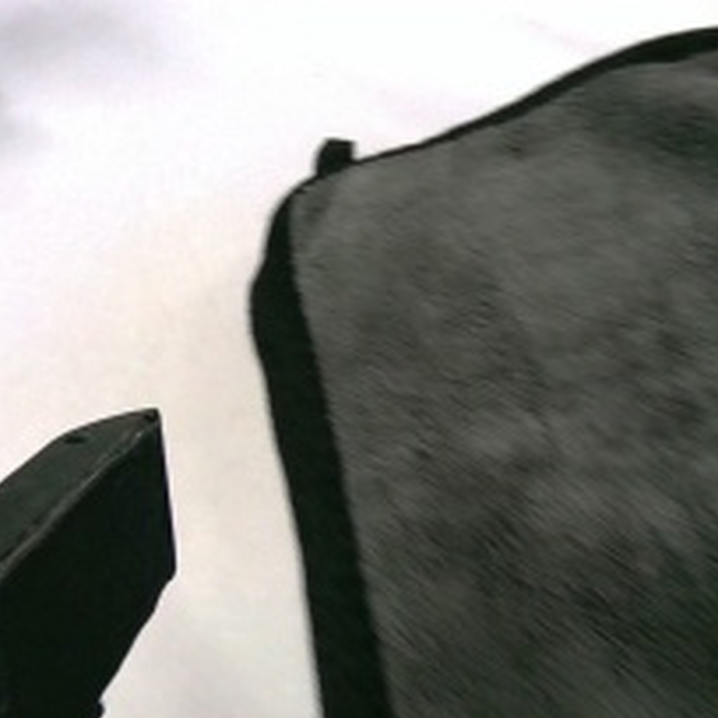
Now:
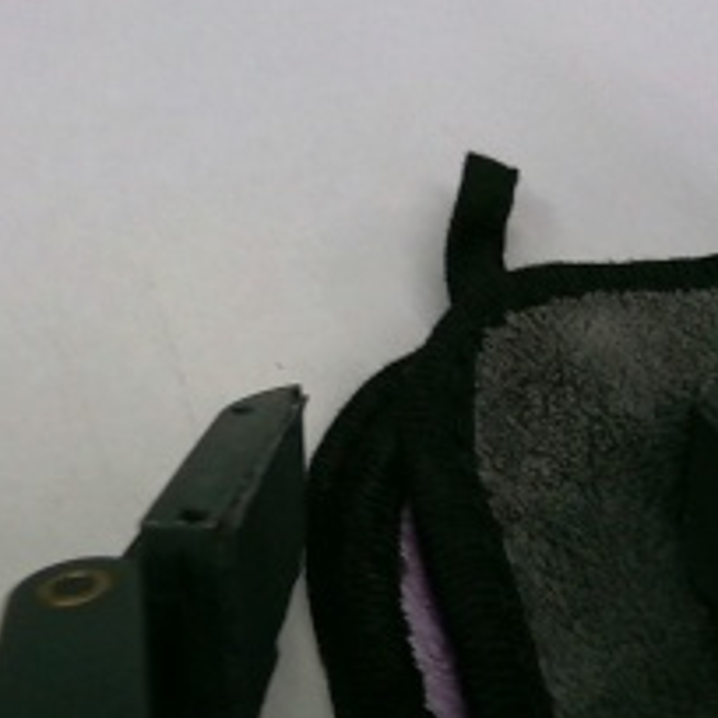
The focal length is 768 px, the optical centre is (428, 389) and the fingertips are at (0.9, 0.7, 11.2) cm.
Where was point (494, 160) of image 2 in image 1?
[337, 139]
